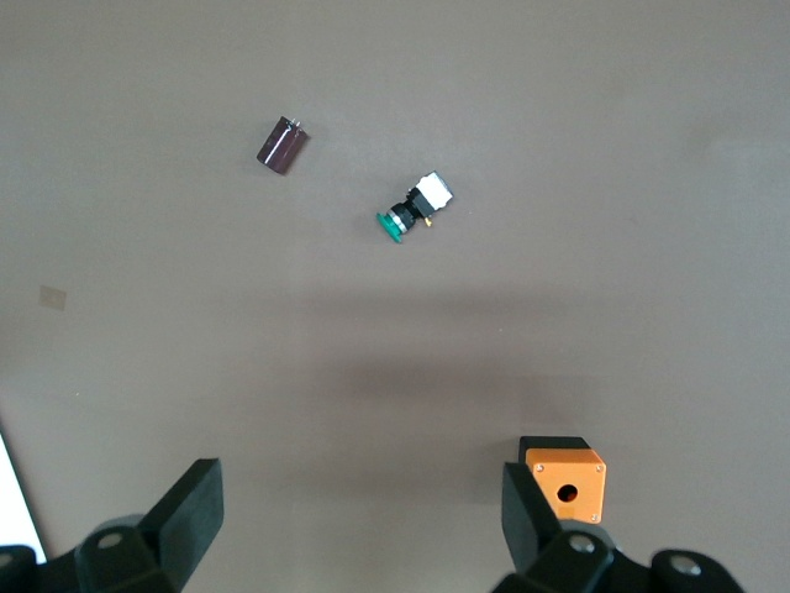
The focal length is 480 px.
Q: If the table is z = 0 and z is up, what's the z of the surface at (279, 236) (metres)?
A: It's 0.000 metres up.
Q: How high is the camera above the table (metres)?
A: The camera is at 0.529 metres.
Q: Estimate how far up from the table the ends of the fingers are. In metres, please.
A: The drop is 0.378 metres.
